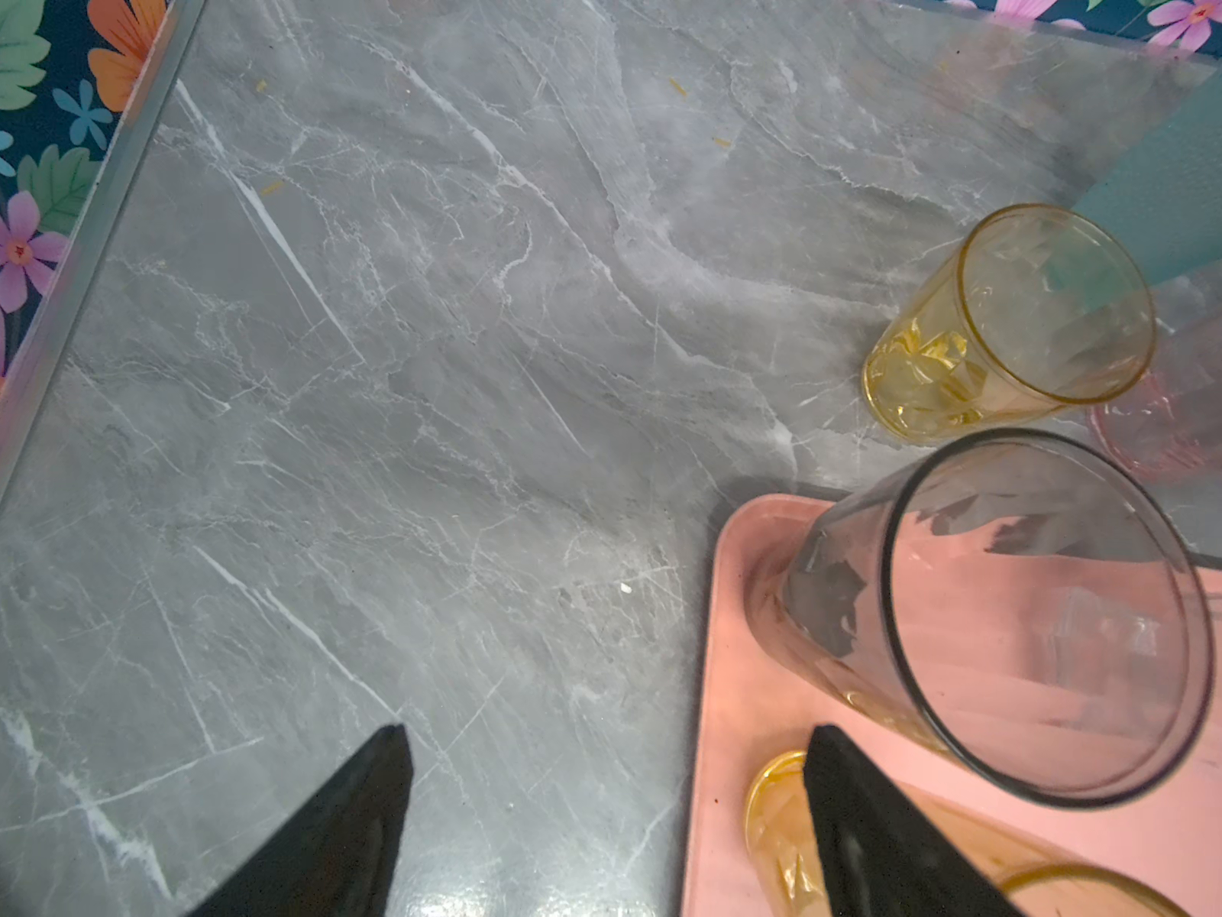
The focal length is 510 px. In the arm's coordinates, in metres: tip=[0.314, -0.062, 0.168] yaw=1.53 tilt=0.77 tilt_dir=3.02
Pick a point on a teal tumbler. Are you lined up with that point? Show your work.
Teal tumbler: pixel (1218, 159)
Where the gripper would land if lowered straight down: (584, 682)
Gap right in the image ≈ 0.284 m
Gap up in the image ≈ 0.211 m
Image right, in the arm's axes = (cos(yaw), sin(yaw)) = (cos(1.53), sin(1.53)) = (0.041, 0.999)
Image up, in the arm's axes = (-sin(yaw), cos(yaw)) = (-0.999, 0.041)
Move = gap right × image right + gap up × image up = 0.284 × (0.041, 0.999) + 0.211 × (-0.999, 0.041) = (-0.199, 0.292) m
Goal = tip + move = (0.314, -0.062) + (-0.199, 0.292) = (0.115, 0.230) m
Length of the move = √((-0.199)² + 0.292²) = 0.353 m
Lined up (within 0.02 m)? 0.353 ≥ 0.02, so no
